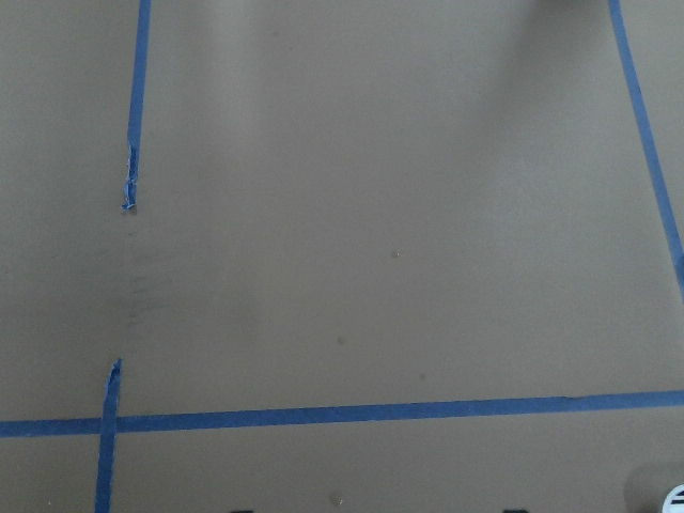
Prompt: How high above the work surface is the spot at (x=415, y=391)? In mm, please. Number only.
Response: 0

